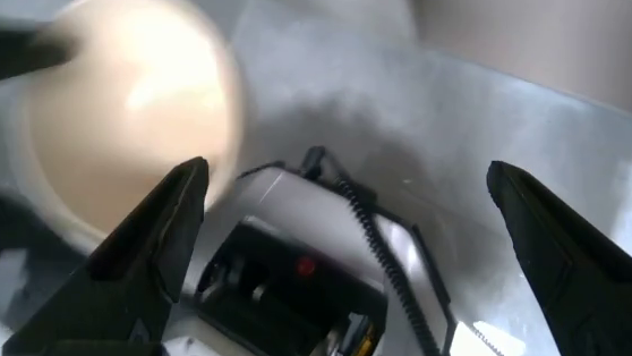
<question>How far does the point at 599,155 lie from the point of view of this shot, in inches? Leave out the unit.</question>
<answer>21.2</answer>
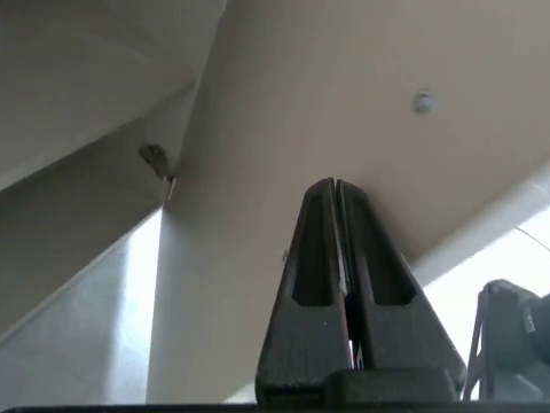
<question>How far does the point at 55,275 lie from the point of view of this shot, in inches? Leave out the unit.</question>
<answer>20.9</answer>
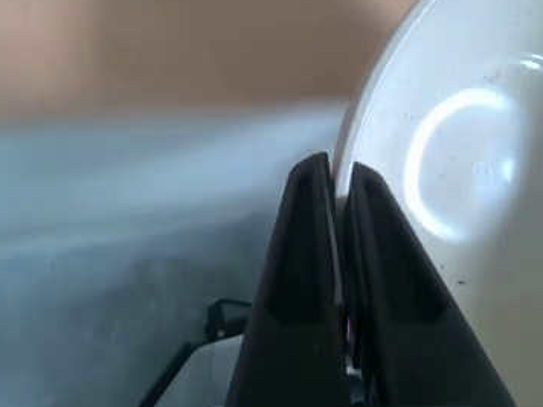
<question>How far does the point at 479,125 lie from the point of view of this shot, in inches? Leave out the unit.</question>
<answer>6.5</answer>
